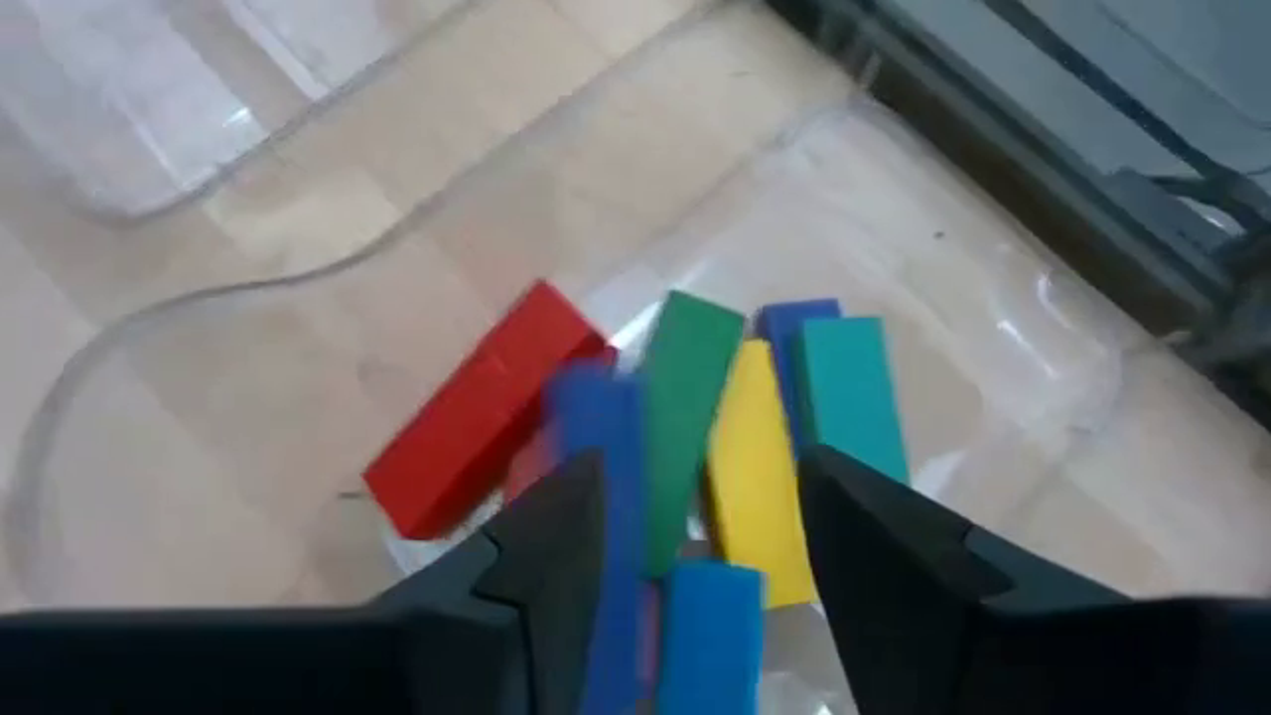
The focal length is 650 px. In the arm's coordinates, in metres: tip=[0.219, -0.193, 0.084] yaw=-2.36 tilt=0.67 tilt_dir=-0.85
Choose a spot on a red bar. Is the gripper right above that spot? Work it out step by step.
Red bar: pixel (479, 406)
Going straight down, the gripper lands at: (672, 506)
Gap right in the picture ≈ -0.051 m
Gap up in the picture ≈ 0.027 m
Picture right, in the arm's axes = (cos(yaw), sin(yaw)) = (cos(-2.36), sin(-2.36)) = (-0.710, -0.704)
Picture up, in the arm's axes = (-sin(yaw), cos(yaw)) = (0.704, -0.710)
Move = gap right · picture right + gap up · picture up = -0.051 · (-0.710, -0.704) + 0.027 · (0.704, -0.710) = (0.055, 0.017) m
Goal = tip + move = (0.219, -0.193) + (0.055, 0.017) = (0.274, -0.176) m
Length of the move = √(0.055² + 0.017²) = 0.058 m
Lined up (within 0.02 m)? 0.058 ≥ 0.02, so no
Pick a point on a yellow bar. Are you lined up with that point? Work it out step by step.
Yellow bar: pixel (753, 467)
Going straight down, the gripper lands at: (672, 506)
Gap right in the picture ≈ 0.025 m
Gap up in the picture ≈ 0.012 m
Picture right, in the arm's axes = (cos(yaw), sin(yaw)) = (cos(-2.36), sin(-2.36)) = (-0.710, -0.704)
Picture up, in the arm's axes = (-sin(yaw), cos(yaw)) = (0.704, -0.710)
Move = gap right · picture right + gap up · picture up = 0.025 · (-0.710, -0.704) + 0.012 · (0.704, -0.710) = (-0.009, -0.026) m
Goal = tip + move = (0.219, -0.193) + (-0.009, -0.026) = (0.210, -0.219) m
Length of the move = √((-0.009)² + (-0.026)²) = 0.028 m
Lined up (within 0.02 m)? 0.028 ≥ 0.02, so no
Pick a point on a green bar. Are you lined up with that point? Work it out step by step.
Green bar: pixel (686, 388)
Going straight down, the gripper lands at: (672, 506)
Gap right in the picture ≈ 0.004 m
Gap up in the picture ≈ 0.033 m
Picture right, in the arm's axes = (cos(yaw), sin(yaw)) = (cos(-2.36), sin(-2.36)) = (-0.710, -0.704)
Picture up, in the arm's axes = (-sin(yaw), cos(yaw)) = (0.704, -0.710)
Move = gap right · picture right + gap up · picture up = 0.004 · (-0.710, -0.704) + 0.033 · (0.704, -0.710) = (0.020, -0.026) m
Goal = tip + move = (0.219, -0.193) + (0.020, -0.026) = (0.239, -0.219) m
Length of the move = √(0.020² + (-0.026)²) = 0.033 m
Lined up (within 0.02 m)? 0.033 ≥ 0.02, so no
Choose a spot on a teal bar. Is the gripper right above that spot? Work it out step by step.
Teal bar: pixel (845, 400)
Going straight down, the gripper lands at: (672, 506)
Gap right in the picture ≈ 0.050 m
Gap up in the picture ≈ 0.031 m
Picture right, in the arm's axes = (cos(yaw), sin(yaw)) = (cos(-2.36), sin(-2.36)) = (-0.710, -0.704)
Picture up, in the arm's axes = (-sin(yaw), cos(yaw)) = (0.704, -0.710)
Move = gap right · picture right + gap up · picture up = 0.050 · (-0.710, -0.704) + 0.031 · (0.704, -0.710) = (-0.014, -0.057) m
Goal = tip + move = (0.219, -0.193) + (-0.014, -0.057) = (0.205, -0.250) m
Length of the move = √((-0.014)² + (-0.057)²) = 0.059 m
Lined up (within 0.02 m)? 0.059 ≥ 0.02, so no
